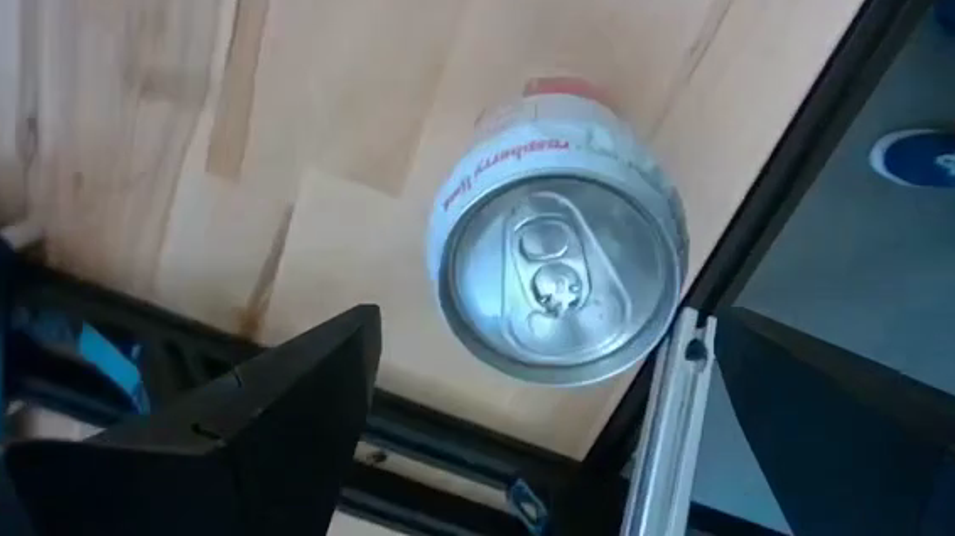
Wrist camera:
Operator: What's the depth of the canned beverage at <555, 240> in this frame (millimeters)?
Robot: The camera is 119 mm from the canned beverage at <555, 240>.
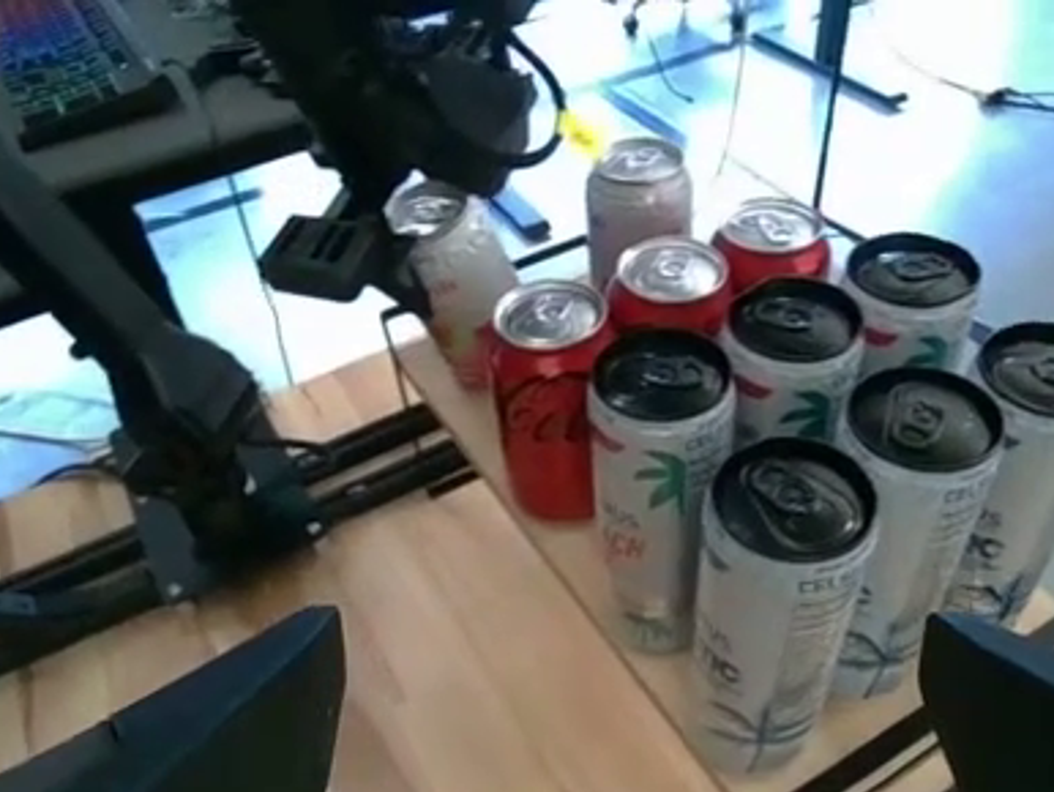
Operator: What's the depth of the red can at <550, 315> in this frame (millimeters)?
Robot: The camera is 424 mm from the red can at <550, 315>.
